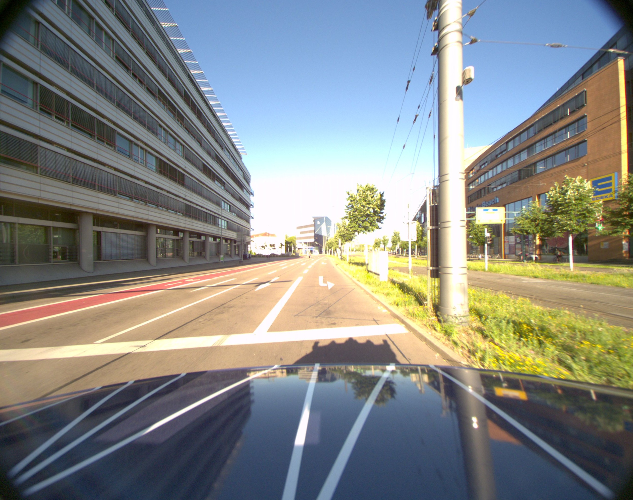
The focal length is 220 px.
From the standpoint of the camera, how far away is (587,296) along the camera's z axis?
8521 mm

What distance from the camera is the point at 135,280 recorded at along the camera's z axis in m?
14.8

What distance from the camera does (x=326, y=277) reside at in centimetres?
1407

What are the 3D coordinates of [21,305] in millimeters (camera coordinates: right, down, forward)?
(-10908, 1954, 8190)

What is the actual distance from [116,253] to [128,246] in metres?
1.35

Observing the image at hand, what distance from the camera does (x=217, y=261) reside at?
3518 centimetres

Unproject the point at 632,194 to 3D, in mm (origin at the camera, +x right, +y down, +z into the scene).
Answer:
(26164, -4827, 18497)

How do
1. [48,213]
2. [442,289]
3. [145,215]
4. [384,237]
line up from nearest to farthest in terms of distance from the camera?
[442,289] → [48,213] → [145,215] → [384,237]

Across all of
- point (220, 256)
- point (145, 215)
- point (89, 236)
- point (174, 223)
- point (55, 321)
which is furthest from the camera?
point (220, 256)

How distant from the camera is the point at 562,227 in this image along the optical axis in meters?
14.5

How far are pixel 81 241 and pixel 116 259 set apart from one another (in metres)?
3.29

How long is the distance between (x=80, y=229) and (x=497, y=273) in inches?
1134

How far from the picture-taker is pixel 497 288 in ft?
34.7

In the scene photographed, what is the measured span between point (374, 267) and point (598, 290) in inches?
385

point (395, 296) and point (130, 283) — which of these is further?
point (130, 283)

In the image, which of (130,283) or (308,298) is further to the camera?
(130,283)

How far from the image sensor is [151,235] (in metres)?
20.3

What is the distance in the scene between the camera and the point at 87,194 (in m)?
13.9

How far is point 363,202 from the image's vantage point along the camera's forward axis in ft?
45.3

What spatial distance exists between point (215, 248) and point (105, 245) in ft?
66.3

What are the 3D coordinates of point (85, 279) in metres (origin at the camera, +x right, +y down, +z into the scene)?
(-14.75, 1.74, 14.12)

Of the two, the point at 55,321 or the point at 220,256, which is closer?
the point at 55,321

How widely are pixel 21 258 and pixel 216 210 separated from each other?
22906 mm
